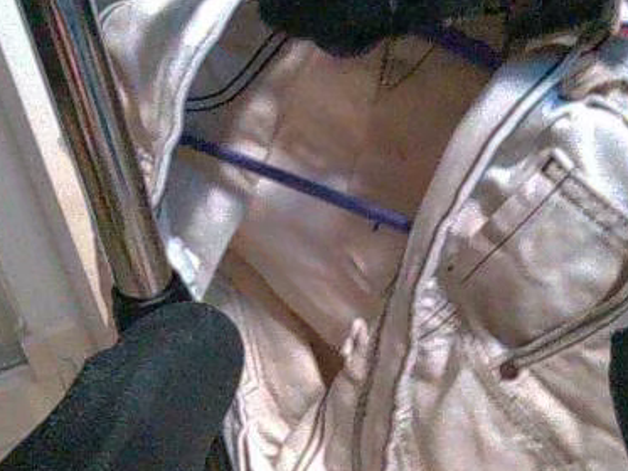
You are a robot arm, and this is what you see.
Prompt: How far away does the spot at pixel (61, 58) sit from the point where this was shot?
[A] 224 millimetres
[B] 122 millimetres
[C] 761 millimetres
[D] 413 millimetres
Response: [A] 224 millimetres

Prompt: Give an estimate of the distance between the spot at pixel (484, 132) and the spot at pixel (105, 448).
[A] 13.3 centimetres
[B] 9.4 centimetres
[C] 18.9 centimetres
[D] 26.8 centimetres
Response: [C] 18.9 centimetres

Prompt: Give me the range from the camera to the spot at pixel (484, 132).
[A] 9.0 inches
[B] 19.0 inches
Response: [A] 9.0 inches

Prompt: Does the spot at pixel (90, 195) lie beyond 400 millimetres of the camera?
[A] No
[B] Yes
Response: [A] No

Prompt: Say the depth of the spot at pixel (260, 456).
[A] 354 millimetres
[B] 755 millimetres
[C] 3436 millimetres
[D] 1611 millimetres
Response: [A] 354 millimetres

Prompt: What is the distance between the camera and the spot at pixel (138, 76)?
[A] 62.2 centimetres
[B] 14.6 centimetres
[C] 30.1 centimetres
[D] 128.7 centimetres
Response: [C] 30.1 centimetres

